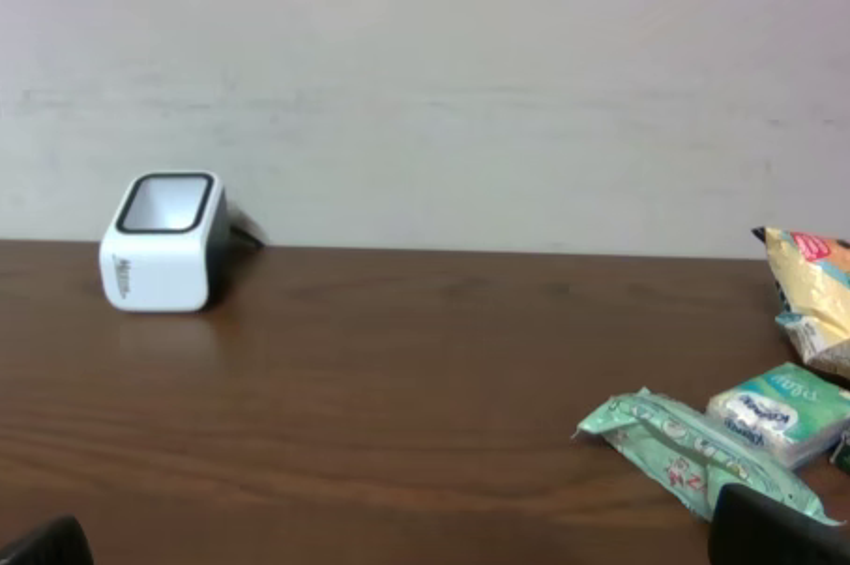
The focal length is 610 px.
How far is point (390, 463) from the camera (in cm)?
34.8
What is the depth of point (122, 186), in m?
0.612
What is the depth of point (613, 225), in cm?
57.1
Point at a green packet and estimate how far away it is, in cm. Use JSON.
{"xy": [699, 459], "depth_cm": 29.6}
